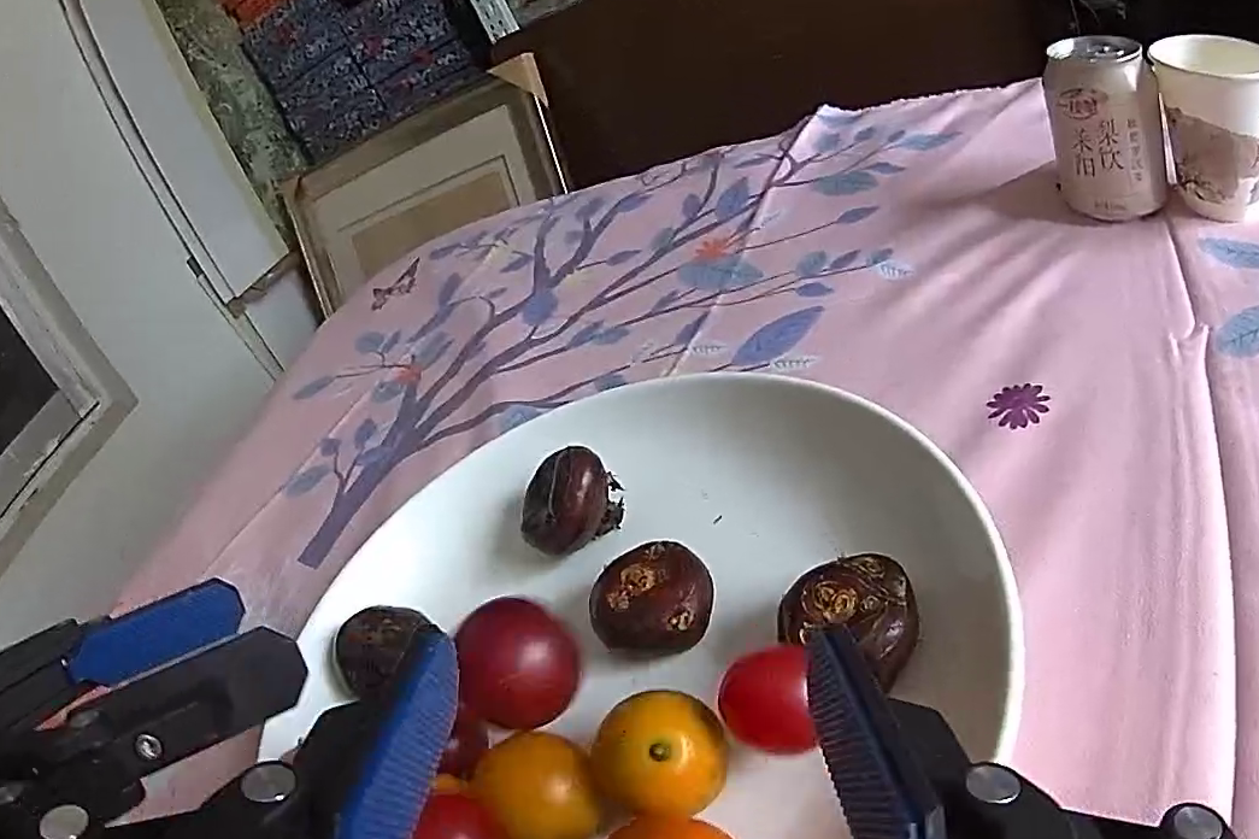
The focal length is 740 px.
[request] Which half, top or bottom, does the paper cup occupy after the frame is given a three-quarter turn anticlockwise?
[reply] bottom
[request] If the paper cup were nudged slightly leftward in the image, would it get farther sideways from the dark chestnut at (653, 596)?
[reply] no
